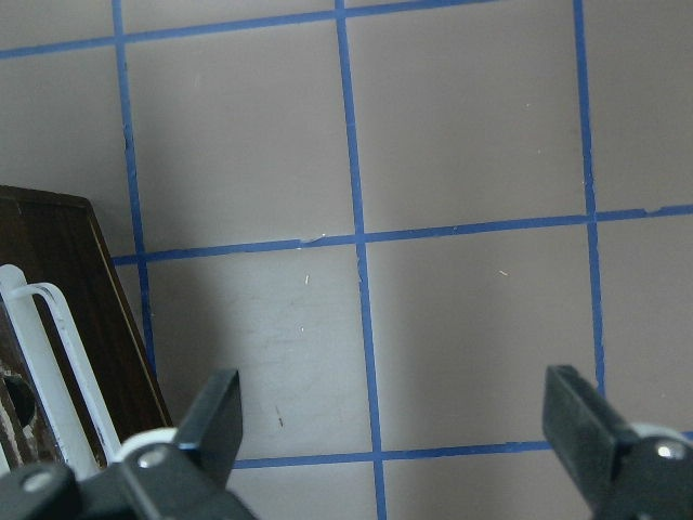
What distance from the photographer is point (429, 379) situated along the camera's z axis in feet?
1.74

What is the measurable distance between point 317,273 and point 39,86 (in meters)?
0.36

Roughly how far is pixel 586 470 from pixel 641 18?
1.742 ft

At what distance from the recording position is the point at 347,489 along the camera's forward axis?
1.779 feet

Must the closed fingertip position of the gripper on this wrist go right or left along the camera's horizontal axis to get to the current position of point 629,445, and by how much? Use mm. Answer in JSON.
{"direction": "right", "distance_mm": 47}

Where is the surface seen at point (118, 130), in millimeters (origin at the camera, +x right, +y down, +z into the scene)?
(-250, -135, 536)

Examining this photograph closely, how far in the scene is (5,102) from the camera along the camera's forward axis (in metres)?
0.54

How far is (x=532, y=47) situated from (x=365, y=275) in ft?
0.94

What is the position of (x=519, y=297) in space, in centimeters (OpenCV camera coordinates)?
(16.9, 4.1, 52.2)

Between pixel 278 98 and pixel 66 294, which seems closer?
pixel 66 294

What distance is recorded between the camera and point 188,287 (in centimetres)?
54.0

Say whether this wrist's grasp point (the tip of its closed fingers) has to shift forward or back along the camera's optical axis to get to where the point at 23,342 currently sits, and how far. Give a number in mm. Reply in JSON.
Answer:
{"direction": "forward", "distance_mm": 215}

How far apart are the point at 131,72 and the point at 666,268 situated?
0.59 m

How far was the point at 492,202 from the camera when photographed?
518 millimetres

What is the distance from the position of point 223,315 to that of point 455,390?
0.26m

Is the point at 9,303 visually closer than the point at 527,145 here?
Yes

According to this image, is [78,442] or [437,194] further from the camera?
[437,194]

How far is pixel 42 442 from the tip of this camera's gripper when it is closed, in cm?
32.9

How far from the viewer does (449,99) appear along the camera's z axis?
516 millimetres

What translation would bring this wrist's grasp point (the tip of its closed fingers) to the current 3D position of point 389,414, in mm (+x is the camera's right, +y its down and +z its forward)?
(25, 127, 376)

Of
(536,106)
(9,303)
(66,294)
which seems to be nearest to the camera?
(9,303)

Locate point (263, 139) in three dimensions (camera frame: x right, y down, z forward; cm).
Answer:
(-9.5, -12.4, 52.8)

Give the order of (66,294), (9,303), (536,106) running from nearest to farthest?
(9,303)
(66,294)
(536,106)

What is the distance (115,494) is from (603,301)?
1.699 feet

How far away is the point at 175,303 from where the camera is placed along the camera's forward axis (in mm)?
541

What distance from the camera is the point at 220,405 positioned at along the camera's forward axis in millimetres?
124

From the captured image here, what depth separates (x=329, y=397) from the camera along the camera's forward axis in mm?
538
